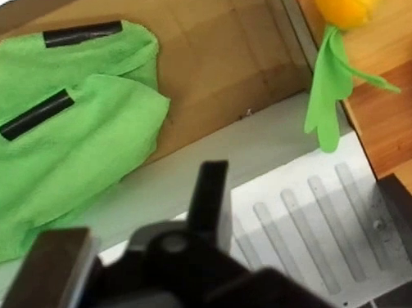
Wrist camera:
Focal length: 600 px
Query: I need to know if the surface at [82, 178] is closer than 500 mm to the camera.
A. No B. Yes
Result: B
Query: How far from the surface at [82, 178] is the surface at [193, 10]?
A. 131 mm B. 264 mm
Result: A
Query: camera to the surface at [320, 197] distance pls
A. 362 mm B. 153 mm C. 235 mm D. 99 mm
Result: A
